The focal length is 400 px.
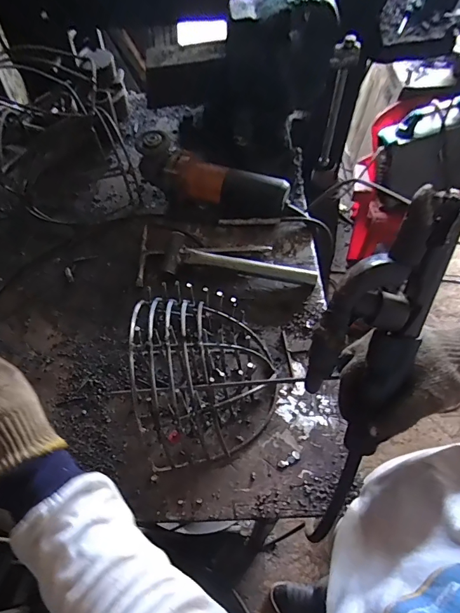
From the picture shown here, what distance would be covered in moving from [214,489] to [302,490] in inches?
4.12

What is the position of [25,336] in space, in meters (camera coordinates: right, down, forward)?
(-0.320, 0.053, 0.590)

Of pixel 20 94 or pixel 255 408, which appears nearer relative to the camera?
pixel 255 408

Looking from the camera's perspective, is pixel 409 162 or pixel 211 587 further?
pixel 409 162

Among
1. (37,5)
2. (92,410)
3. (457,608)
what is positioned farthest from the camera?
(37,5)

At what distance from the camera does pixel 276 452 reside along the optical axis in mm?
478

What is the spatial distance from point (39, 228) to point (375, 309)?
2.033ft

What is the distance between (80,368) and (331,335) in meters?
0.385

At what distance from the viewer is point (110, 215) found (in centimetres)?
75.1

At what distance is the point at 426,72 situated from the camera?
1.680m

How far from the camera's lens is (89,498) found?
0.286m

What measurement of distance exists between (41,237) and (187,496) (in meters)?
0.525

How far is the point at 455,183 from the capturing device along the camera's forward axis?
5.387ft

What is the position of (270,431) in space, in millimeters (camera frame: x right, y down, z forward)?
(52, 168, 497)

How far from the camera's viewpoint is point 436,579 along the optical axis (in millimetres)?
235

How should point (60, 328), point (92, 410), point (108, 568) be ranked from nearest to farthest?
point (108, 568), point (92, 410), point (60, 328)

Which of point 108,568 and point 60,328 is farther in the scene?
point 60,328

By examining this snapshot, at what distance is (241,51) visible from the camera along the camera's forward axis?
2.516 feet

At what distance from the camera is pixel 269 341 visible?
59.0 centimetres

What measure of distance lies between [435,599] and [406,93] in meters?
1.838

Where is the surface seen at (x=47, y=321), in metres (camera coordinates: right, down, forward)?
(-0.293, 0.030, 0.613)

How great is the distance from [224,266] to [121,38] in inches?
69.08

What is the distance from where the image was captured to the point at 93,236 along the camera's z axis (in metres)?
0.718
